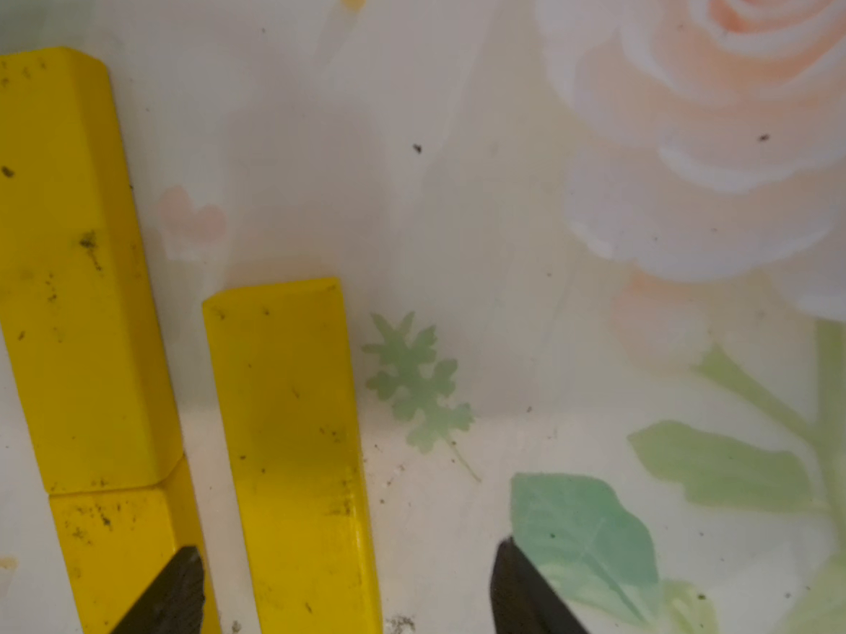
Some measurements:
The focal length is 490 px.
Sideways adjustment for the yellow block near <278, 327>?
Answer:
1.6 cm left
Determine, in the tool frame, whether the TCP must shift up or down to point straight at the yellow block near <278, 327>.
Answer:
up
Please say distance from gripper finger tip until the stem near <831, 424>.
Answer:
12.1 cm
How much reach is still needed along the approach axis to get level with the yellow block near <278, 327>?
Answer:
3.0 cm
